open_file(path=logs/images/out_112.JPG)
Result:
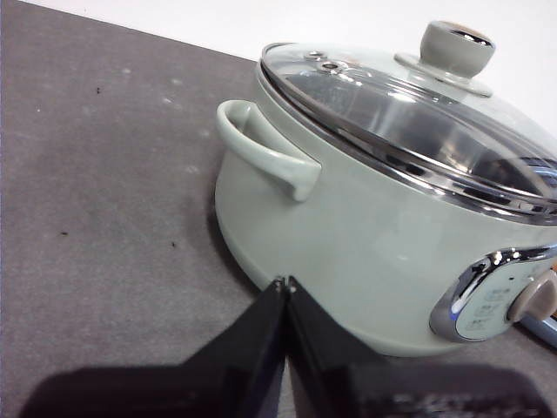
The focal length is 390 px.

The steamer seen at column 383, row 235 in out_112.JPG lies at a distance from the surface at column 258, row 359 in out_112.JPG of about 134 mm.
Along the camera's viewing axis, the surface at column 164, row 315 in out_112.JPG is 246 mm out.
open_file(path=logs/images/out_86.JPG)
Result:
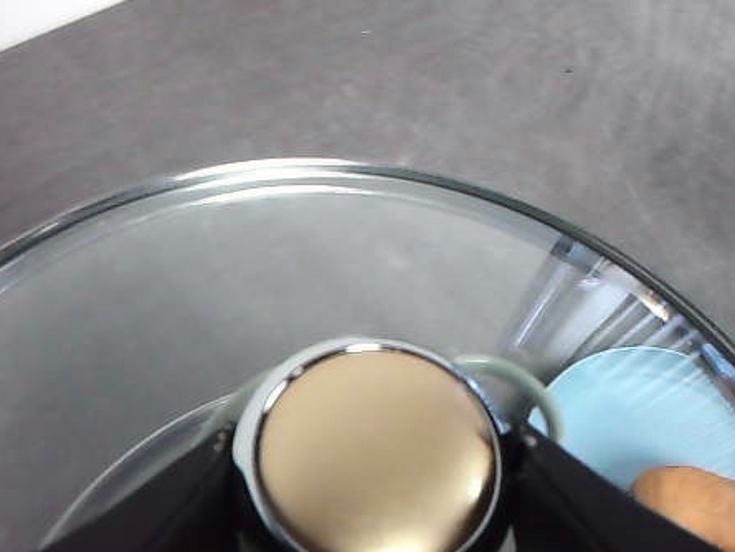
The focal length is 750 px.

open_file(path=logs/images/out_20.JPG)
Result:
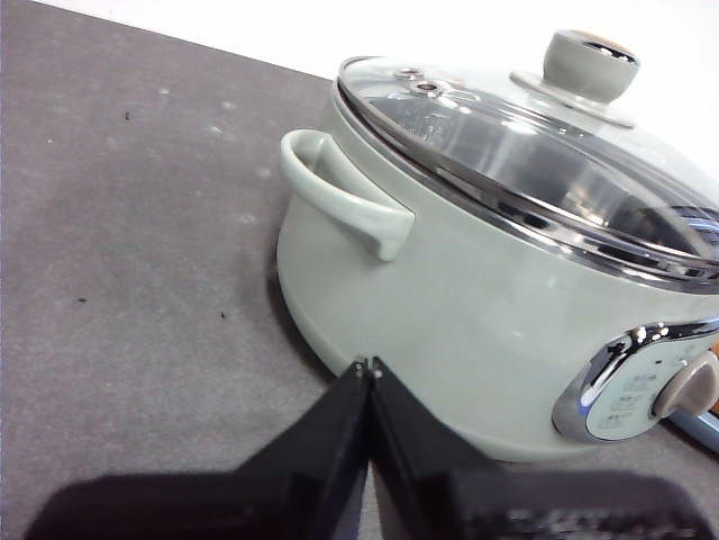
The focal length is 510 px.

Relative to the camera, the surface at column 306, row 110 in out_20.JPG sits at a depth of 623 mm.
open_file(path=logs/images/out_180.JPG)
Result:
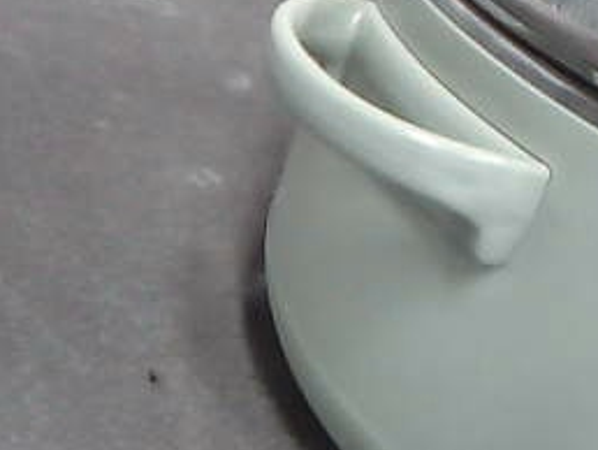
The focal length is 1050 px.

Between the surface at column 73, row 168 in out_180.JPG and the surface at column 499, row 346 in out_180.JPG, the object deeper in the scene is the surface at column 73, row 168 in out_180.JPG.
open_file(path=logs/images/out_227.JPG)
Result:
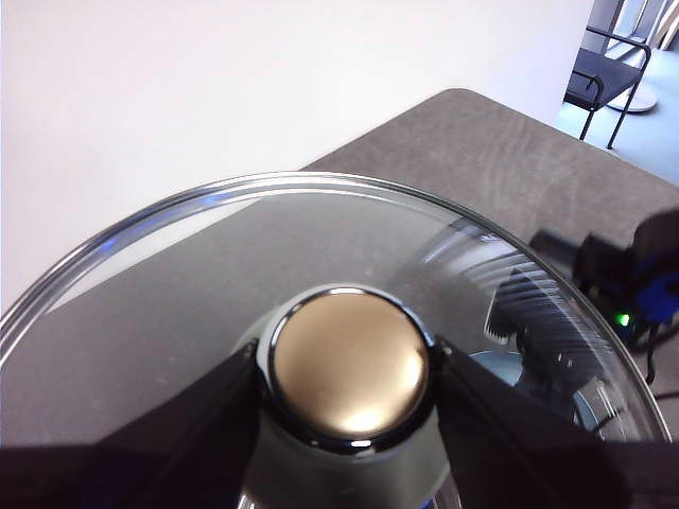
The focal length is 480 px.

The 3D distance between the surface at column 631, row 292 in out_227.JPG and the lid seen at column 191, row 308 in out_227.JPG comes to 570 mm.
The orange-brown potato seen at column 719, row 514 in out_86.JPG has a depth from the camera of 394 mm.
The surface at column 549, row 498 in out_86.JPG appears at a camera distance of 100 mm.
